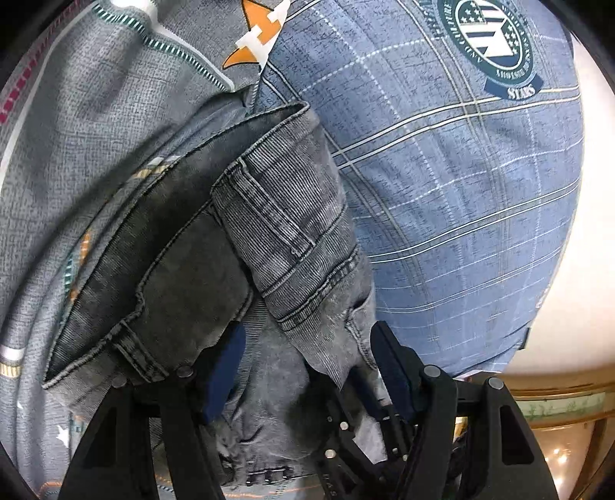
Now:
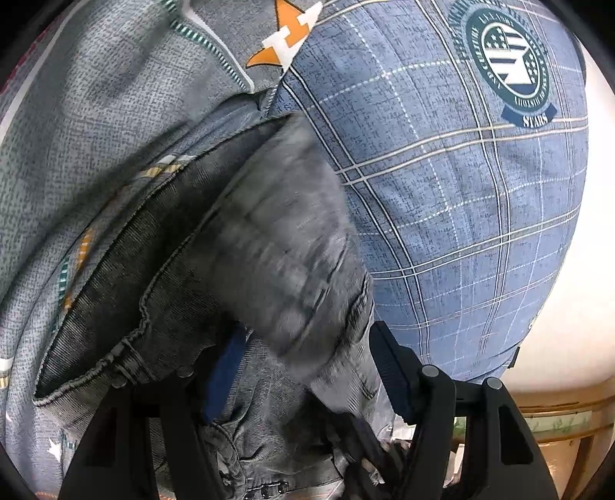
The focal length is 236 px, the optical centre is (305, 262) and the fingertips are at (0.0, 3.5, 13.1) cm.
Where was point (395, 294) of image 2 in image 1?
[395, 277]
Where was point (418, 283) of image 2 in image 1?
[417, 264]
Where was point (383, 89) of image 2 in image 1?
[359, 74]
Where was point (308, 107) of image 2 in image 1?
[289, 98]
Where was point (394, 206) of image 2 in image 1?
[384, 188]
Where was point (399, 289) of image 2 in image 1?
[398, 271]
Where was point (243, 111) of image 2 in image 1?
[227, 109]
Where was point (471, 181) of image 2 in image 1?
[460, 157]
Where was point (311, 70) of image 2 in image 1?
[288, 64]
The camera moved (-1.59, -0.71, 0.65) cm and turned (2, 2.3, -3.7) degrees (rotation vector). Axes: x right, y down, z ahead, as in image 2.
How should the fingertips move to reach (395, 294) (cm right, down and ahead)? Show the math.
Same point in image 1: (395, 277)
Lens distortion: small
With the camera's turn undone = (395, 277) rotated by (-2, -2.3, 3.7) degrees = (383, 290)
Shift in x = 383 - 395 = -12 px
Pixels from centre = 383 - 305 = 78 px
Depth = (focal length * move right - pixels from centre * move ahead) / shift = (236 * (-1.59) - 78 * 0.65) / (-12) = (-375.24 - 50.7) / (-12) = -425.94 / (-12) = 35.5 cm
Right of the camera ≈ 14.3 cm
Down from the camera ≈ 5.2 cm
From the fingertips = (right, down, depth) - fingertips = (14.3, 5.2, 35.5) - (0.0, 3.5, 13.1) = (14.3, 1.7, 22.4) cm
Between the fingers? no
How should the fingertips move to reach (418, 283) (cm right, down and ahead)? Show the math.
Same point in image 1: (417, 264)
Lens distortion: small
With the camera's turn undone = (417, 264) rotated by (-2, -2.3, 3.7) degrees = (405, 279)
Shift in x = 405 - 418 = -13 px
Pixels from centre = 405 - 305 = 100 px
Depth = (focal length * move right - pixels from centre * move ahead) / shift = (236 * (-1.59) - 100 * 0.65) / (-13) = (-375.24 - 65) / (-13) = -440.24 / (-13) = 33.9 cm
Right of the camera ≈ 17.6 cm
Down from the camera ≈ 3.4 cm
From the fingertips = (right, down, depth) - fingertips = (17.6, 3.4, 33.9) - (0.0, 3.5, 13.1) = (17.6, -0.1, 20.8) cm
Between the fingers? no
